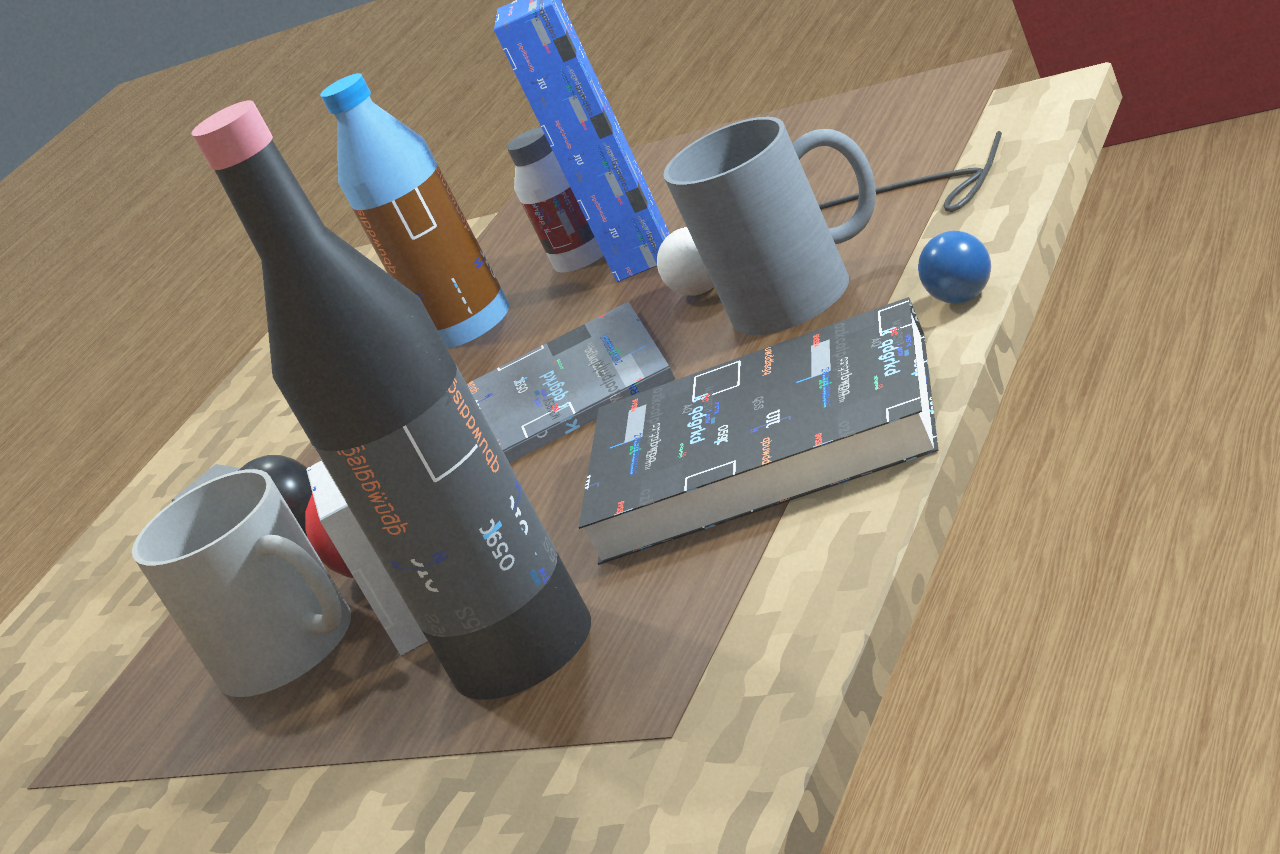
**Question:** The bottle near (400, 433) or the ball near (682, 265): which one is farther away from the camera?
**Answer:** The ball is deeper.

**Question:** Estimate how far from the lens the spot at (1029, 341) is.
**Answer:** Looks like 2.93 metres.

**Question:** what is distance of the spot at (1024, 559) to the camera
**Answer:** 2.48 metres.

**Question:** Who's farther from the camera here, the spot at (337, 111) or the spot at (547, 524)?
**Answer:** My answer is the spot at (337, 111).

**Question:** What is the distance between the camera and the spot at (553, 399)?
**Answer:** Maybe 1.21 metres.

**Question:** Find the distance between the bottle near (400, 433) and the ball near (682, 265).
**Answer:** Roughly 0.38 metres in a straight line.

**Question:** Looking at this photo, would you say the spot at (1194, 149) is nearer to the camera than the spot at (495, 12)?
**Answer:** Yes

